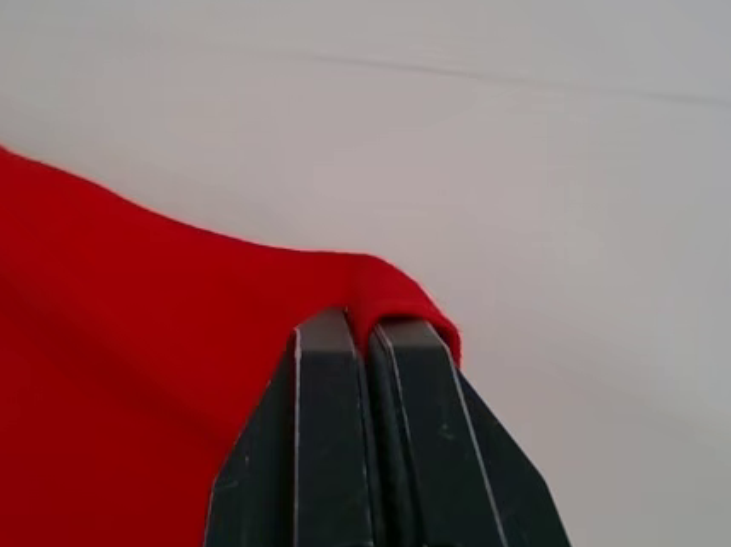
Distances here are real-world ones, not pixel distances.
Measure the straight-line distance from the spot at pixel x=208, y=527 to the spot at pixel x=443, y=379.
2.8 centimetres.
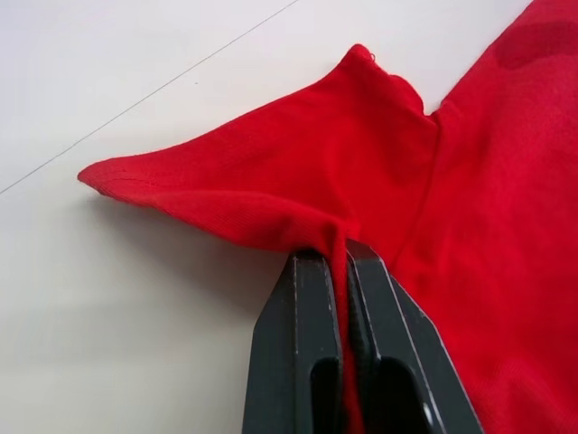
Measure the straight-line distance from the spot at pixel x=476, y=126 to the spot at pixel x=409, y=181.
4.3 centimetres.
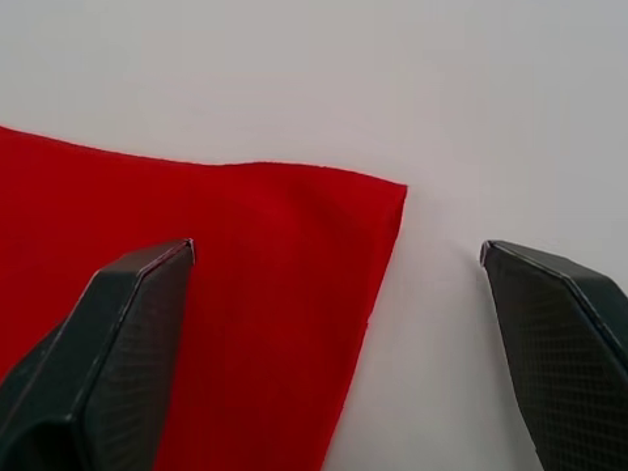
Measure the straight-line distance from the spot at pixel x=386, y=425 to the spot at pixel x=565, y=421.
3.1 centimetres.
